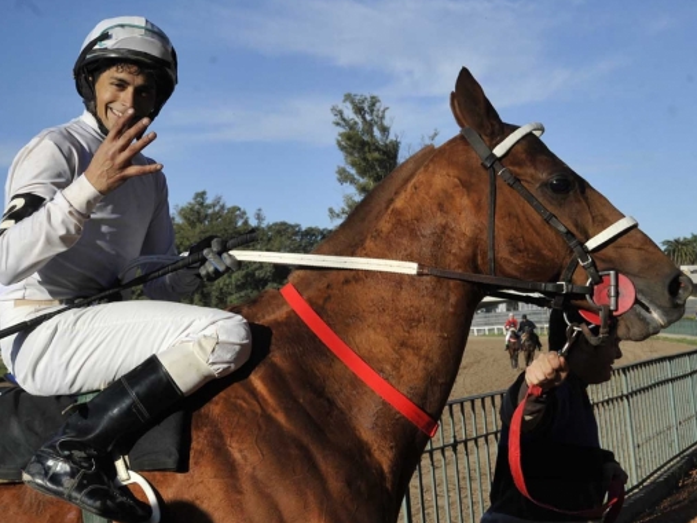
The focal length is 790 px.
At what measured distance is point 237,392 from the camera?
8.79ft

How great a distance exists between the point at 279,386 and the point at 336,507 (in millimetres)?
446

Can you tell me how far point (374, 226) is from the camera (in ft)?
9.80

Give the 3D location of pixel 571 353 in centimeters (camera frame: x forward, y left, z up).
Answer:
(398, -112, -46)

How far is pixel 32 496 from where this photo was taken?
8.54ft

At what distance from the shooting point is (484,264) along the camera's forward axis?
2.94 metres

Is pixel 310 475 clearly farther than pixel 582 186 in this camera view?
No

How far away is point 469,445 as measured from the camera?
20.8 feet

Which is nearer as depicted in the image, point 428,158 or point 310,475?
point 310,475

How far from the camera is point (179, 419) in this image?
8.43ft

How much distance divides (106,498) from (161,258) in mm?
1120

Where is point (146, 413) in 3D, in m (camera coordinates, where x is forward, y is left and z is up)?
(2.49, 0.63, -0.47)

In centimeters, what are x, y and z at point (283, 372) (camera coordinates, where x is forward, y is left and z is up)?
(276, 22, -38)

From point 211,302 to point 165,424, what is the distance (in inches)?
1653

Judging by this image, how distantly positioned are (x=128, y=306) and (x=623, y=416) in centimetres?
785

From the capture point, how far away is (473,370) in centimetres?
2687

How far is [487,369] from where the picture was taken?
27.2 metres

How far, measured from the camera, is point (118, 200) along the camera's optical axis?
3.01 metres

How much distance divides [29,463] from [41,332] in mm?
445

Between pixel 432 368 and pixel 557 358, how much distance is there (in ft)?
2.55
